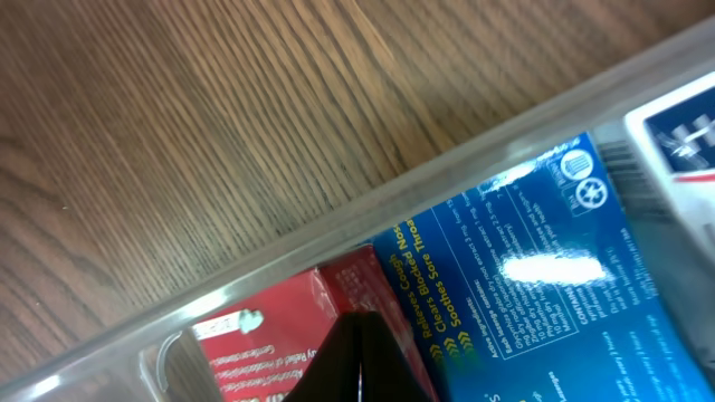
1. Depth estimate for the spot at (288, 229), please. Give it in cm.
It's 15.9 cm away.
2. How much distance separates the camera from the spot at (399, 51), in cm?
About 14.7 cm from the camera.
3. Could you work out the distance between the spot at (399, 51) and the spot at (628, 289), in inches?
About 4.5 in apart.
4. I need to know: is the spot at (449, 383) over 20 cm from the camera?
no
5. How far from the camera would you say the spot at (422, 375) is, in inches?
Looks like 4.5 in.
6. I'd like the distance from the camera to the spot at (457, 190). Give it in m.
The spot at (457, 190) sits about 0.148 m away.
